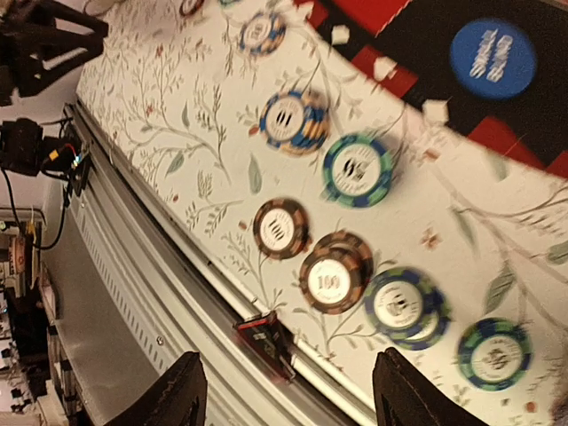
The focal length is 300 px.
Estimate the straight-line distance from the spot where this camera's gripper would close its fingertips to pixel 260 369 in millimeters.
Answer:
135

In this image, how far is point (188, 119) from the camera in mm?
261

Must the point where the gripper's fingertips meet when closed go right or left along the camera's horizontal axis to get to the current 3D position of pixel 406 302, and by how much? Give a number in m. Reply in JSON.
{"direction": "right", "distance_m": 0.062}

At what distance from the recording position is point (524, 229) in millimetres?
118

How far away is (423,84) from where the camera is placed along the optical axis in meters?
0.15

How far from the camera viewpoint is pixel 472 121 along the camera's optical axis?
13.1cm

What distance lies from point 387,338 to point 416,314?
25 millimetres

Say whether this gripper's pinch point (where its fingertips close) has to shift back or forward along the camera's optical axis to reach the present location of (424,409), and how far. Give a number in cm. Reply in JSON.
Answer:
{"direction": "back", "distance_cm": 3.8}

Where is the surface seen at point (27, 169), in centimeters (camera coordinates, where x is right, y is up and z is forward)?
(-41.7, 6.7, 36.1)

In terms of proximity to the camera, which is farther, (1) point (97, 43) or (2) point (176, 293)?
(2) point (176, 293)

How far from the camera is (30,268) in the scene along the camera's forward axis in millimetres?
639

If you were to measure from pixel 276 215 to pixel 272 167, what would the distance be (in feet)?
0.11

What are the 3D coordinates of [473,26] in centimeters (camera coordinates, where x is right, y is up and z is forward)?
(10.5, 10.3, 12.4)

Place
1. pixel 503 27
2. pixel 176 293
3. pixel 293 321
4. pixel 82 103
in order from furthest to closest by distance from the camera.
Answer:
pixel 82 103, pixel 176 293, pixel 293 321, pixel 503 27

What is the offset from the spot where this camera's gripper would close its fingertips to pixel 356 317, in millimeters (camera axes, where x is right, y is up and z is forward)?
(40, -10, 75)

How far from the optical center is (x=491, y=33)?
0.389ft

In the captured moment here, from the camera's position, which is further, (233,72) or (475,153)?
(233,72)

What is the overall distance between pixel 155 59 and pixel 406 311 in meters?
0.36

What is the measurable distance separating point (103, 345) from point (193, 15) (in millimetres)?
469

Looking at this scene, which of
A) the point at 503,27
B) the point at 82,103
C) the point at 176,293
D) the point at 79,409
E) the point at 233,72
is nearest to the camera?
the point at 503,27

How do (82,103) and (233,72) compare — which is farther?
(82,103)

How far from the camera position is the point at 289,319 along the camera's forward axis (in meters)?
0.19

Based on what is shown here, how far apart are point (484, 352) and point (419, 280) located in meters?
0.06

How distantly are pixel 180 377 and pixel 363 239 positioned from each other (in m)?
0.12

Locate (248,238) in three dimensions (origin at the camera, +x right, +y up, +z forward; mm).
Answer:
(-26, -19, 215)

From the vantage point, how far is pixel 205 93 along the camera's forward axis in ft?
0.82

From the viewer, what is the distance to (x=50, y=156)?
399mm
